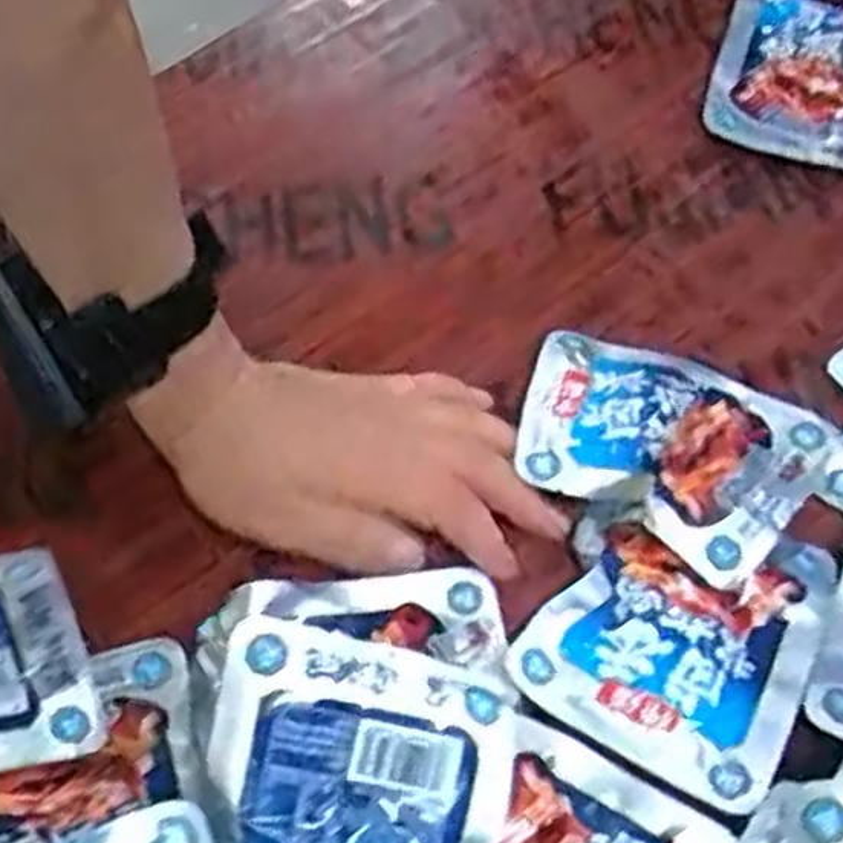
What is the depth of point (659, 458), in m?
0.470
